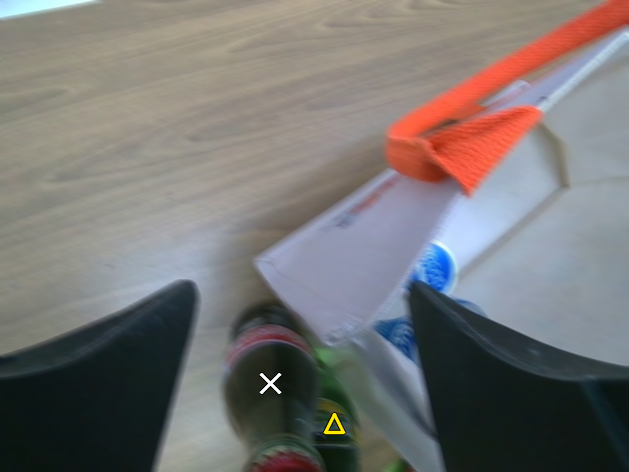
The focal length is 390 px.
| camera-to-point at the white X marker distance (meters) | 0.185 |
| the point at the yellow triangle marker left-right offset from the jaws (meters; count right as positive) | 0.018 |
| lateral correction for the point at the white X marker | left |
